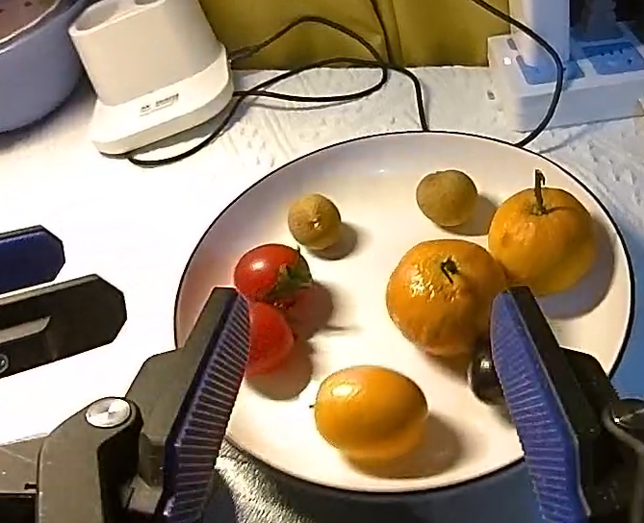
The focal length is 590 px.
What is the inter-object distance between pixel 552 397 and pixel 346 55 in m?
0.353

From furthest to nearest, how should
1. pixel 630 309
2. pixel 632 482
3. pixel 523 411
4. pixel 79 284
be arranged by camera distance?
pixel 630 309 → pixel 79 284 → pixel 523 411 → pixel 632 482

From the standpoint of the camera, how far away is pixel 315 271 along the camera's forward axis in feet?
0.870

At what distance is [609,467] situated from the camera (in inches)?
2.97

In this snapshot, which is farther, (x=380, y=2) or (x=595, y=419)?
(x=380, y=2)

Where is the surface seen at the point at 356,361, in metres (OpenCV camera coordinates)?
(0.013, 0.039, 0.230)

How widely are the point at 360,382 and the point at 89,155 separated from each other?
0.879 feet

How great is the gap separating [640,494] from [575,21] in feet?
1.055

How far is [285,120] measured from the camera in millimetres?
361

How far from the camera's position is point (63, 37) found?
14.23 inches

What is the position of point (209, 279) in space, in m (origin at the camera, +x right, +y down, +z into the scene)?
(-0.048, 0.008, 0.250)

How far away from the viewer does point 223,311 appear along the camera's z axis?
112mm

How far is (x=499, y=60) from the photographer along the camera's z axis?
12.67 inches

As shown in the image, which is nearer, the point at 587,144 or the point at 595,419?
the point at 595,419

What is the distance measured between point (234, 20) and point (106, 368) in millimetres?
258

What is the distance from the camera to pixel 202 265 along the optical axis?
0.251 m

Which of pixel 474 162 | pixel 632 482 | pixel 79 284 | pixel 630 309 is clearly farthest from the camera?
pixel 474 162

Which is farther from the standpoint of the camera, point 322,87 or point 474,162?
point 322,87

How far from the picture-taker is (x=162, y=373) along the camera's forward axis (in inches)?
3.77

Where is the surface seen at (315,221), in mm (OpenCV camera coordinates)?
(-3, -17, 260)

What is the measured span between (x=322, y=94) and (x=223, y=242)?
0.156m

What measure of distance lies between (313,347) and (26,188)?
0.237 meters

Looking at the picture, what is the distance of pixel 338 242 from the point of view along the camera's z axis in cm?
27.4
